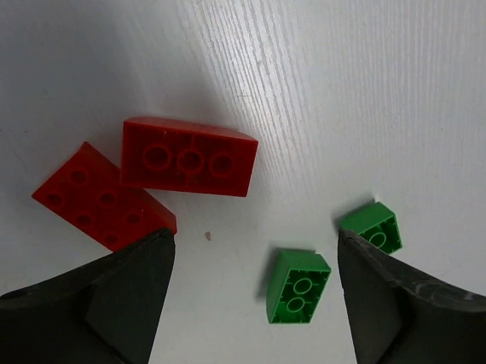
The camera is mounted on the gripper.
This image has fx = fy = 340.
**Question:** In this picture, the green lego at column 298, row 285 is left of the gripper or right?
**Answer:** right

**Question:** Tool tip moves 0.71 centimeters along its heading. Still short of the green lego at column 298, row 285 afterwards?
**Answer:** yes

